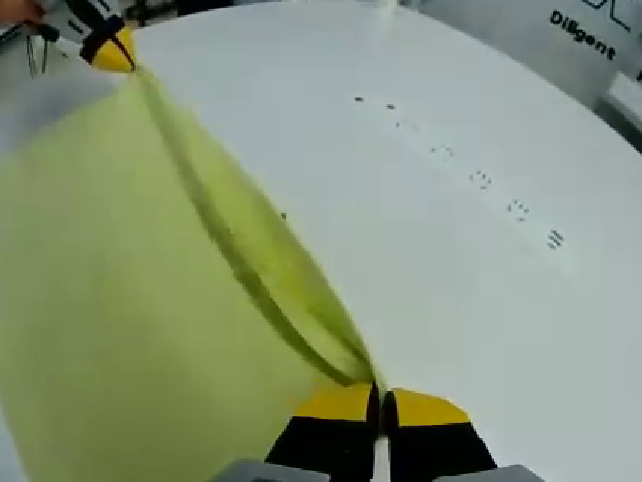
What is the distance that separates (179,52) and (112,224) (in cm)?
31.1

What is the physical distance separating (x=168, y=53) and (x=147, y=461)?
0.446m

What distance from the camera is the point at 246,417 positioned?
119 millimetres

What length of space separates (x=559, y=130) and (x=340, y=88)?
0.335m

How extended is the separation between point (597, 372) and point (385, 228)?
0.598 ft

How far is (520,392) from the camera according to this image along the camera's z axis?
0.138 meters

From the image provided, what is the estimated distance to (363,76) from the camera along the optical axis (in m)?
0.339

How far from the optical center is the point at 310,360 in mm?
136

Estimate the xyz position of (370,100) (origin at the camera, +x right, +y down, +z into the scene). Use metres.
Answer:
(0.047, -0.144, 0.301)

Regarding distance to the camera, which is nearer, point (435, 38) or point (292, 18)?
point (292, 18)

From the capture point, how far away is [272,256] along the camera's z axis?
0.166 metres

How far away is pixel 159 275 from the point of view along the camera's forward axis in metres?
0.153

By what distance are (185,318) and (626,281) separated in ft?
1.149

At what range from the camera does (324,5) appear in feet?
1.920

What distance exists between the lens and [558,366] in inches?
5.77

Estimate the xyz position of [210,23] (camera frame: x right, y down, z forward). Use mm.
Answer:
(-210, -371, 439)

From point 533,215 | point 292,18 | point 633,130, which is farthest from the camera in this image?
point 633,130

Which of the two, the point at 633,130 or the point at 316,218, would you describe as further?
the point at 633,130

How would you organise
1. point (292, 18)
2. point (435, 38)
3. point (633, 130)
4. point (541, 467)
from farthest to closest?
point (633, 130) > point (435, 38) > point (292, 18) > point (541, 467)

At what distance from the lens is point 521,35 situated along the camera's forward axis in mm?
1580

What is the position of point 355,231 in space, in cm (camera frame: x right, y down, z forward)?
(2.1, -0.6, 19.5)

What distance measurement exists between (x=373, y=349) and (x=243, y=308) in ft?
0.217

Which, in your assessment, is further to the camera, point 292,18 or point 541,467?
point 292,18
